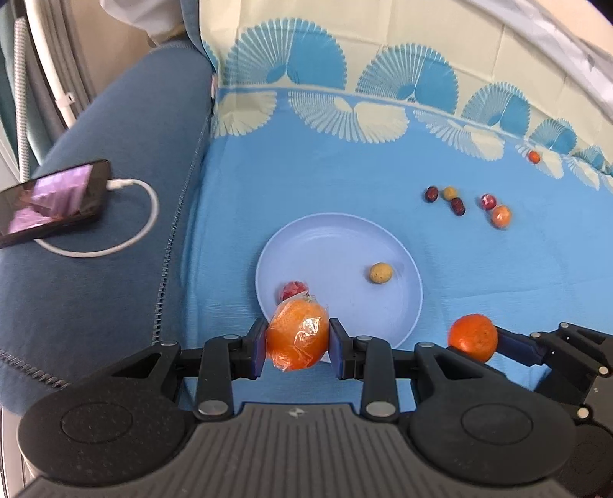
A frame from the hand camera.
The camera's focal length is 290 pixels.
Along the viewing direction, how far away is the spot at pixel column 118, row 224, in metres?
0.212 m or so.
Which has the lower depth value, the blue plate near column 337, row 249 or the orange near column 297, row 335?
The orange is closer.
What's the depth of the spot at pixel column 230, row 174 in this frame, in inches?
Looks like 17.4 in.
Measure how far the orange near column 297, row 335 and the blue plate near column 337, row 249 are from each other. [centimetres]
Roughly 24.8 cm in a straight line.
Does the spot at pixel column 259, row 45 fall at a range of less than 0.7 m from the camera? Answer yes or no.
Yes
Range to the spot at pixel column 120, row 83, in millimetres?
About 338 mm from the camera.
